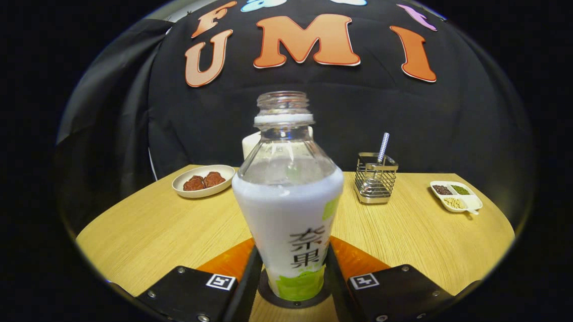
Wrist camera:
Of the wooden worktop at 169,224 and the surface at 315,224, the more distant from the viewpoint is the wooden worktop at 169,224.
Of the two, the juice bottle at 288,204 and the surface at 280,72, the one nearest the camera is the juice bottle at 288,204.
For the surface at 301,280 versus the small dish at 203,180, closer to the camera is the surface at 301,280.
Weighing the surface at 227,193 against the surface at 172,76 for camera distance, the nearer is the surface at 227,193.
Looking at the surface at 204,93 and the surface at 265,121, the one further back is the surface at 204,93.
